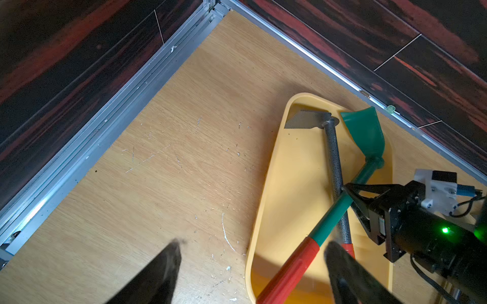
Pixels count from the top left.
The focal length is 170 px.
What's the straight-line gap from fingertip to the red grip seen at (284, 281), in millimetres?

179 millimeters.

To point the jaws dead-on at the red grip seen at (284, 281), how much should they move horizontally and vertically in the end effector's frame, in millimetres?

48 millimeters right and 158 millimeters down.

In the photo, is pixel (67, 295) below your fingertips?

Yes.

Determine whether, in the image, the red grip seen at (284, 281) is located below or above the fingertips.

Below.

